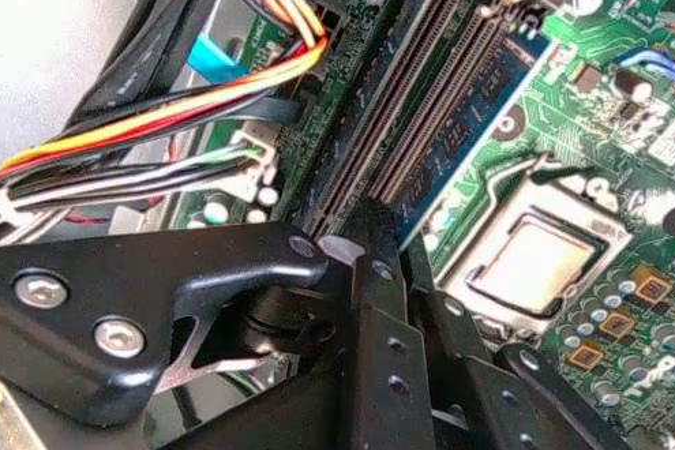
**Should someone behind the camera, looking the same way, grab the processor socket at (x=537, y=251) with their left or right hand to avoid reaching across their body?**
Right.

**If the wrist turned the camera away from the processor socket, would it be turning right or left?**
Left.

